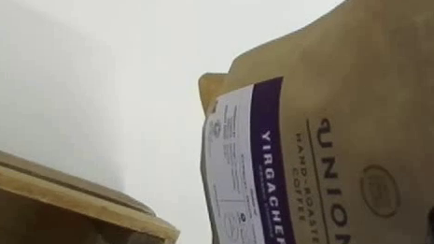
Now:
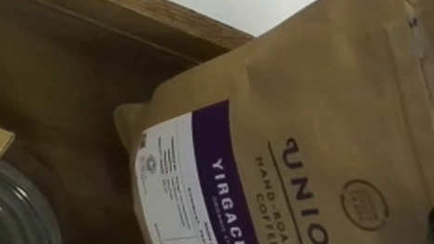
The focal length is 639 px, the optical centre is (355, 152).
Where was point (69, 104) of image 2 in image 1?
out of view
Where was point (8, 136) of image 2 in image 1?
out of view
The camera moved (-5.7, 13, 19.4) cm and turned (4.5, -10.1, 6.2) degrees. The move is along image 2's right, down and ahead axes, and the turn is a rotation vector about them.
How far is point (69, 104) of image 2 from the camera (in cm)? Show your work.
In image 1: out of view, so can't triangulate
Depth ≈ 35.7 cm
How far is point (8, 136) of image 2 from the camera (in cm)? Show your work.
In image 1: out of view, so can't triangulate
Depth ≈ 20.0 cm
